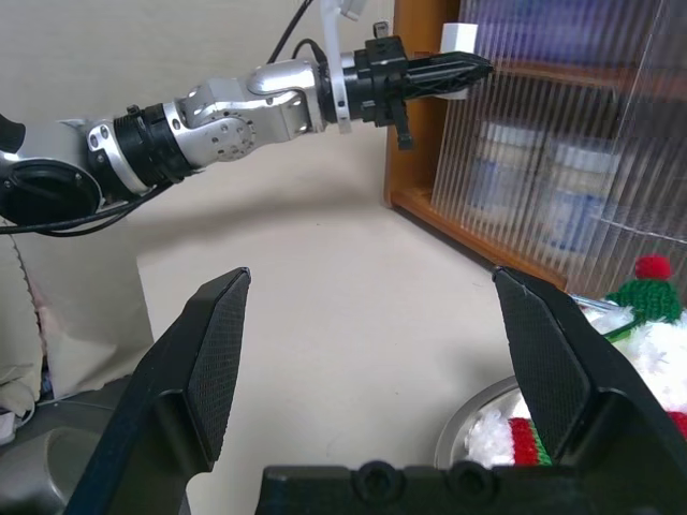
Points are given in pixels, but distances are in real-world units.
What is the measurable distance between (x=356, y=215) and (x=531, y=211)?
7.20 inches

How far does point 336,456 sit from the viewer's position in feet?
0.69

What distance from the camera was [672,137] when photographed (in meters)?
0.21

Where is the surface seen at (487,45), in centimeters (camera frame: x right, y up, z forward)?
(10.3, 14.7, 29.2)

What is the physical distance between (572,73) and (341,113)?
153mm

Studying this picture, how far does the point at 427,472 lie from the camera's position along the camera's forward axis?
0.06 m

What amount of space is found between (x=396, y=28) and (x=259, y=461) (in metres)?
0.33

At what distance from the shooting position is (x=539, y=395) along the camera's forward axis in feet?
0.27

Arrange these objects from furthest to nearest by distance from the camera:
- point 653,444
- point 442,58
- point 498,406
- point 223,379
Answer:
1. point 442,58
2. point 498,406
3. point 223,379
4. point 653,444

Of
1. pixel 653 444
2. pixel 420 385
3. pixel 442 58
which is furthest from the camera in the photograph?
pixel 442 58

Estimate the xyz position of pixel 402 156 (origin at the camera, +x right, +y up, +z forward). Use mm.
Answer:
(60, 97, 404)

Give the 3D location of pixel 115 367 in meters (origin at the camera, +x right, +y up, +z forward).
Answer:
(-0.534, -0.262, 1.003)

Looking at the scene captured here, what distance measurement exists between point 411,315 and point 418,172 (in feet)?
0.57

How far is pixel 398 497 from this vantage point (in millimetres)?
59

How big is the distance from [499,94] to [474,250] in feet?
0.40

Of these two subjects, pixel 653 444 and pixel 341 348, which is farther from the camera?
pixel 341 348

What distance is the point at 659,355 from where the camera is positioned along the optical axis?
0.480 ft

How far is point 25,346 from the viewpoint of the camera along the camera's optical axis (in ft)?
2.98

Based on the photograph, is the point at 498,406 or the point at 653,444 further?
the point at 498,406

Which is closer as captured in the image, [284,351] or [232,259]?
[284,351]

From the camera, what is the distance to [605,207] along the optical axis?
24.4 centimetres

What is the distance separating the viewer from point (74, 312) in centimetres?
93.8

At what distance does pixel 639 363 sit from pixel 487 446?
2.60 inches
